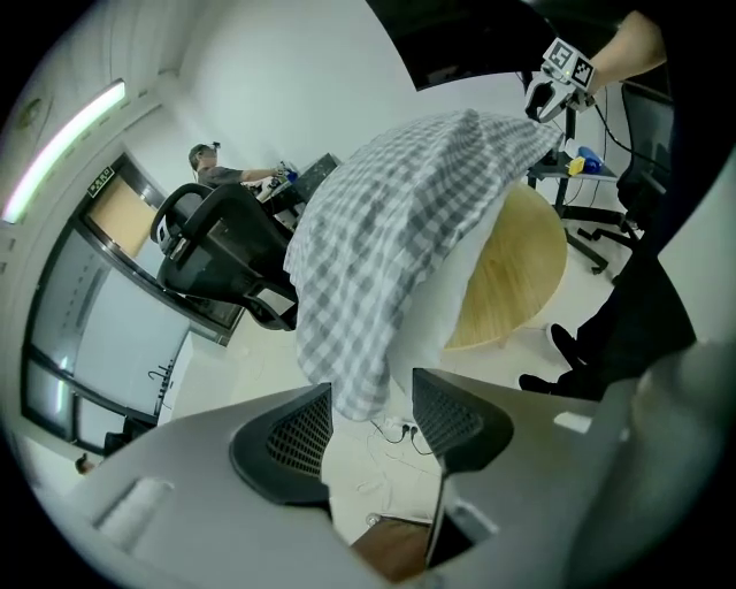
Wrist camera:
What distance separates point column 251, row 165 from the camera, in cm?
147.7 centimetres
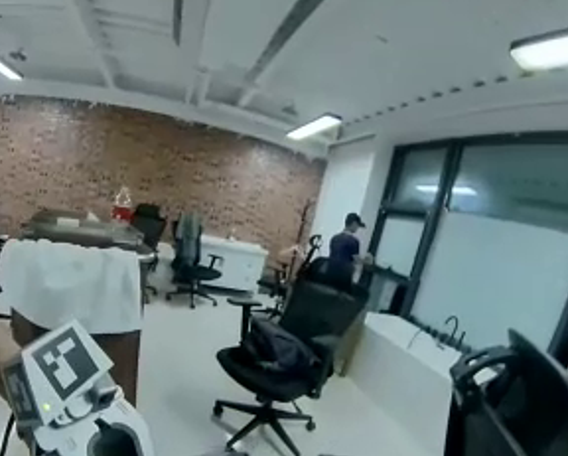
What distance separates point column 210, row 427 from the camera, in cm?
145.8 centimetres
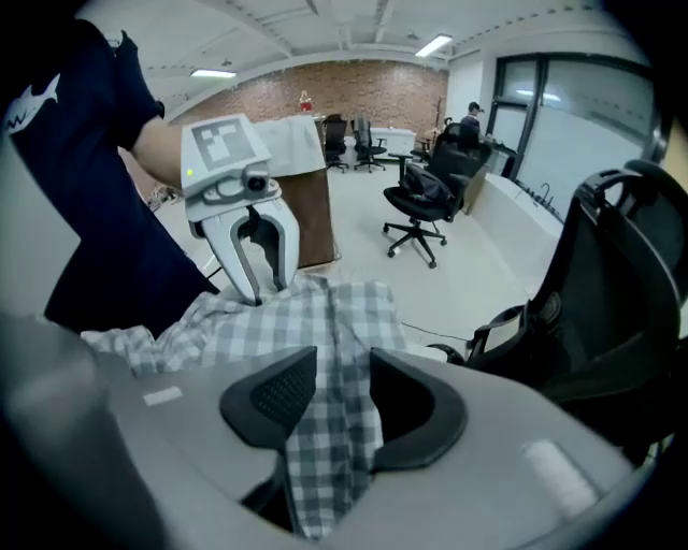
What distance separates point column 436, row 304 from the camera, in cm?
111.9 centimetres
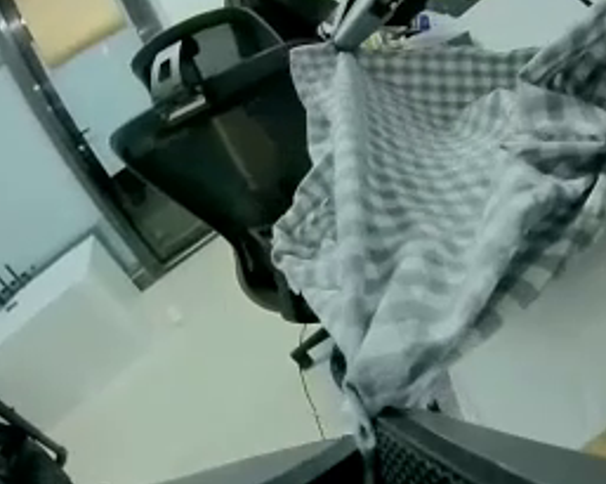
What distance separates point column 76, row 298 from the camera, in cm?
174.3 centimetres
